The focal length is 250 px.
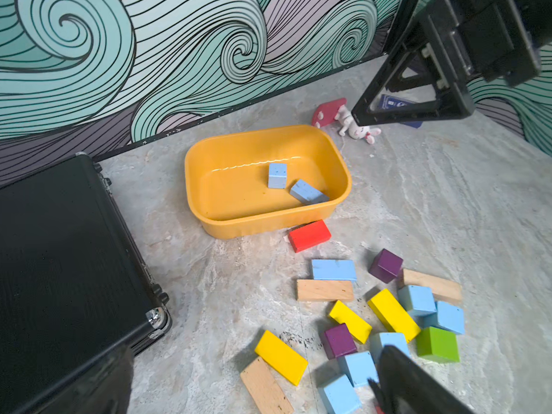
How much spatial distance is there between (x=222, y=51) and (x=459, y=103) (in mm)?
470

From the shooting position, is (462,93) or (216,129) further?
(216,129)

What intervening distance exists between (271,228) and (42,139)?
42.9cm

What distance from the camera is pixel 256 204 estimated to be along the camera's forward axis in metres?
0.420

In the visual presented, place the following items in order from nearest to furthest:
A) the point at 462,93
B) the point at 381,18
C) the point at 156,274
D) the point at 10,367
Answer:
the point at 462,93 < the point at 10,367 < the point at 156,274 < the point at 381,18

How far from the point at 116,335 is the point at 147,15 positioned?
44.5cm

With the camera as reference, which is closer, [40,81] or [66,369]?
[66,369]

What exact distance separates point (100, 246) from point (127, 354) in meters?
0.264

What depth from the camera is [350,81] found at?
0.656 m

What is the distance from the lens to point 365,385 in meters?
0.298

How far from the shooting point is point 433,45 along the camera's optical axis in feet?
0.495

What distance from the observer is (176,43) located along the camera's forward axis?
441mm

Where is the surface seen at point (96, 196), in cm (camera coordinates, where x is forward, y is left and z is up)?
(32.7, 25.4, 1.3)

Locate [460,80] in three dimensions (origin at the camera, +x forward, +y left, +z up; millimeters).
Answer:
(157, -107, 69)

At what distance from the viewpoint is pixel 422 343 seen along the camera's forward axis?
1.039 feet

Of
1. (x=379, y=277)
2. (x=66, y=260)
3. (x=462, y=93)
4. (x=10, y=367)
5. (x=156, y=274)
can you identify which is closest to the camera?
(x=462, y=93)

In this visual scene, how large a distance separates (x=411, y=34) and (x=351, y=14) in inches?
23.43

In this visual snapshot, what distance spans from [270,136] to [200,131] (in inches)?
6.74

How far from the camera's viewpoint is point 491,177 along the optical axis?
0.506 metres

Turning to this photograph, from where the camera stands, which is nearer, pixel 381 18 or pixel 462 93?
pixel 462 93

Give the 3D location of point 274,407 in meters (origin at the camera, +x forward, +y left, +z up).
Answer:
(0.252, 0.003, -0.196)

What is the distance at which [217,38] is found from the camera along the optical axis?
1.568 feet

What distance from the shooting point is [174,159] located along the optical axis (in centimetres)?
46.4
